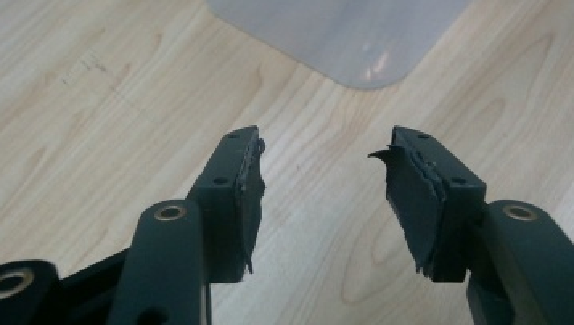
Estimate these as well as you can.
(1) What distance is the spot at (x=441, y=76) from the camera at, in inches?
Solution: 7.3 inches.
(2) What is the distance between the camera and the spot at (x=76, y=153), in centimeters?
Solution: 23.9 centimeters.
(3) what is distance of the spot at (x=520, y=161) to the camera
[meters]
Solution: 0.156 meters.
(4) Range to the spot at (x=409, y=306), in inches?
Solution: 5.7 inches.
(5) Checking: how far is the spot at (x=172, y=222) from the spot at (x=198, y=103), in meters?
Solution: 0.166 meters.
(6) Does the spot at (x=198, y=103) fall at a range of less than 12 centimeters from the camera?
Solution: No.
